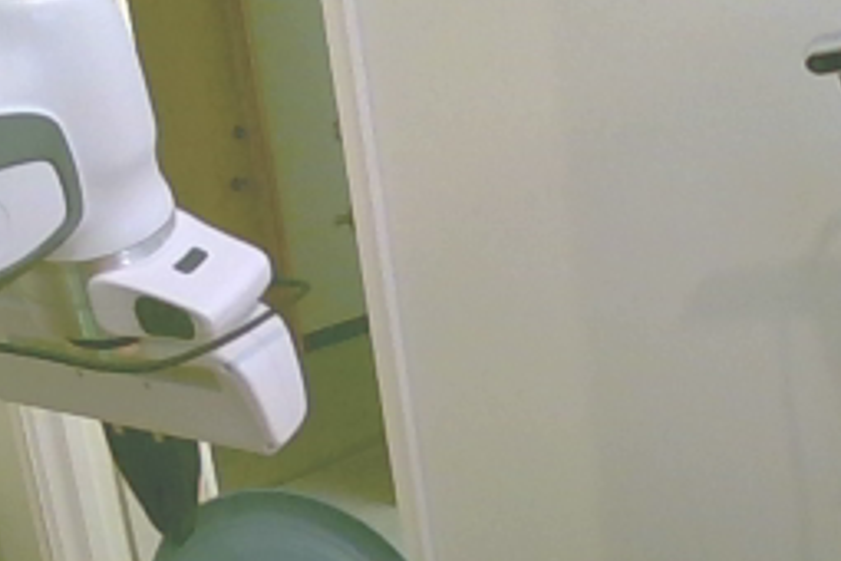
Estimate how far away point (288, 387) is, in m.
0.696
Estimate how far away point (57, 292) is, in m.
0.653
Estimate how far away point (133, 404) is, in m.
0.723
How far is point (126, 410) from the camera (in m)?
0.728
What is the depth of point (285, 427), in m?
0.698
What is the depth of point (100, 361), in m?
0.716
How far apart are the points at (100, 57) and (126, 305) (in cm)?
12.1
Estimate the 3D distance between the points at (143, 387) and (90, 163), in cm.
14.2
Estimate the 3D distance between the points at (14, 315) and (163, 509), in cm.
14.8
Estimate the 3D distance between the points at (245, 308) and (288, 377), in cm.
5.0
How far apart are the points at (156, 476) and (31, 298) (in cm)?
14.2
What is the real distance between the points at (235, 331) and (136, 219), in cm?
7.4
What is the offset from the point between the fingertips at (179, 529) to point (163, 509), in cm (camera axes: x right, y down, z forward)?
-0.6, -1.3, -1.8
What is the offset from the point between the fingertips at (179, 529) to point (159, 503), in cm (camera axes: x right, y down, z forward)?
-0.7, -1.8, -2.3
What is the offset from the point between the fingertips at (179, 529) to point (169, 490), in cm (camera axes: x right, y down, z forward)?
0.2, -2.6, -3.8
